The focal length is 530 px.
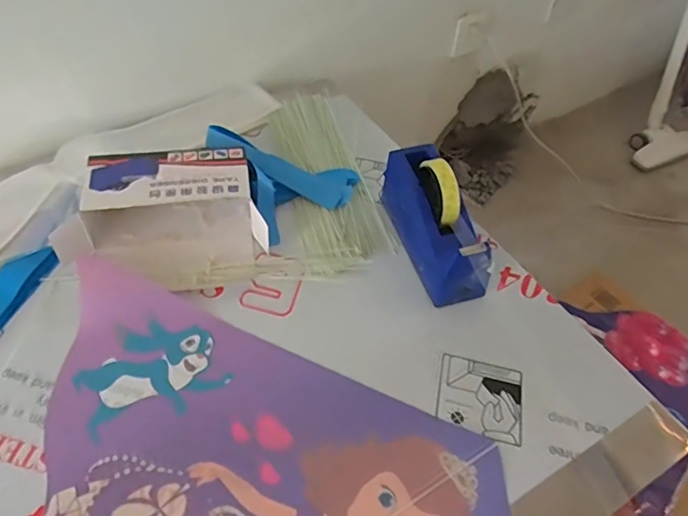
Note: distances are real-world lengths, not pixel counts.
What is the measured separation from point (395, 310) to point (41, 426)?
40.8cm

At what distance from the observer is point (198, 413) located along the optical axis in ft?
1.874

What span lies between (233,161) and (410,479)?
0.450 metres

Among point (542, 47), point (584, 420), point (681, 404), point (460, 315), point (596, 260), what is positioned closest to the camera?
point (584, 420)

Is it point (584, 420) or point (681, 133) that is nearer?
point (584, 420)

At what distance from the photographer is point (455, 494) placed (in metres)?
0.527

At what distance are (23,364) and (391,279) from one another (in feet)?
1.449

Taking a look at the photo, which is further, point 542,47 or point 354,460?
point 542,47

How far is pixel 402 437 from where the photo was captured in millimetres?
563

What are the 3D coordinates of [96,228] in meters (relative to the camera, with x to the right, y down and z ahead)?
(-0.318, -0.038, 0.681)

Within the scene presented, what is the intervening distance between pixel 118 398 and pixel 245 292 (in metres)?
0.190

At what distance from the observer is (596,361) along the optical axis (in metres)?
0.622

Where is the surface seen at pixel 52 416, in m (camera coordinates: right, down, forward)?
(-0.309, 0.168, 0.561)

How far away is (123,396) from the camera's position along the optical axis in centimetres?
57.9

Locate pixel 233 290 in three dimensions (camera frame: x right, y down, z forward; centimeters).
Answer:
(-14.0, 4.1, 67.3)

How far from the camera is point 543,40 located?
4.868 feet

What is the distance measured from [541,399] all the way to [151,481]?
1.373 feet

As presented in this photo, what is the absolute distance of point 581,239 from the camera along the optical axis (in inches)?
53.08

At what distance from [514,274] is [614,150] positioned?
3.189 feet

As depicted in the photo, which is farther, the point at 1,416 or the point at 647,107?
the point at 647,107

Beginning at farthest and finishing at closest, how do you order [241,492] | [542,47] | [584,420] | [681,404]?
[542,47] → [681,404] → [584,420] → [241,492]

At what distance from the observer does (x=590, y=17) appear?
139.5 centimetres

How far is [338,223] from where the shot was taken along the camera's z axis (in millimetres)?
741
